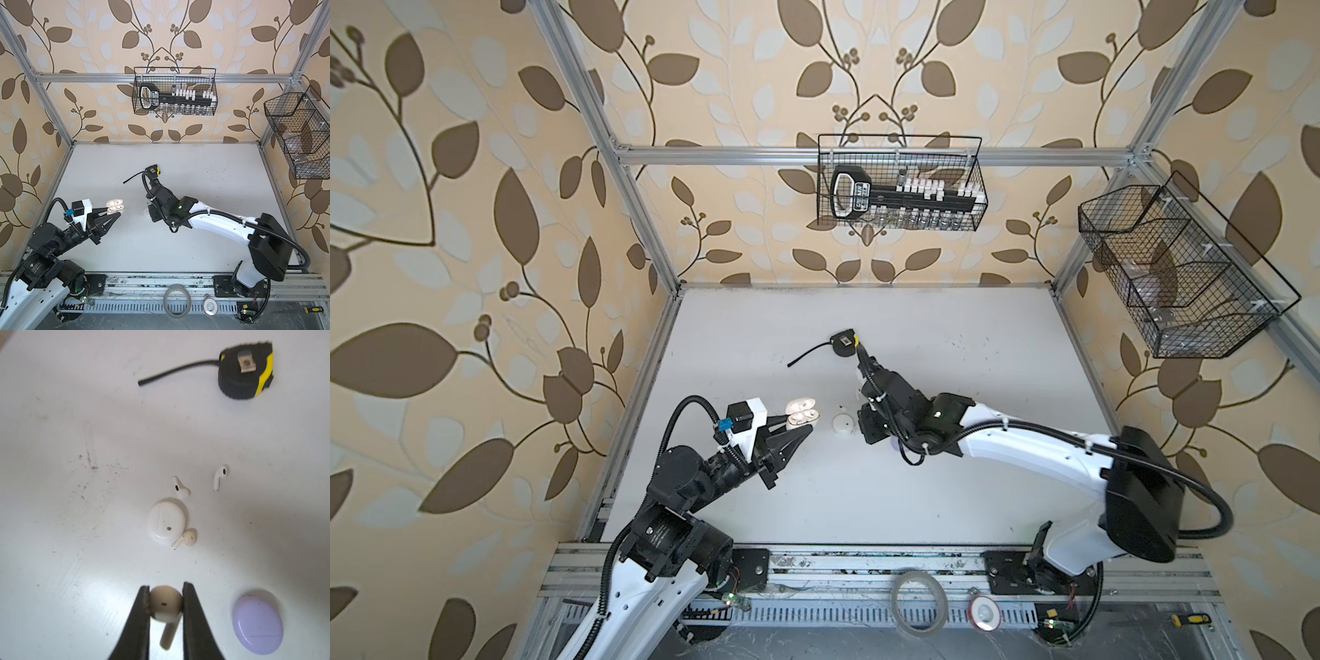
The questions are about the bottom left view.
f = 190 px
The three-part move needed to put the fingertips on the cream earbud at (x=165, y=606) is 0.001 m to the right, 0.001 m down and 0.004 m back.
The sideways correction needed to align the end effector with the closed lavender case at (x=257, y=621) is 0.095 m to the right.
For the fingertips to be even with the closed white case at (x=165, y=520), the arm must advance 0.126 m.
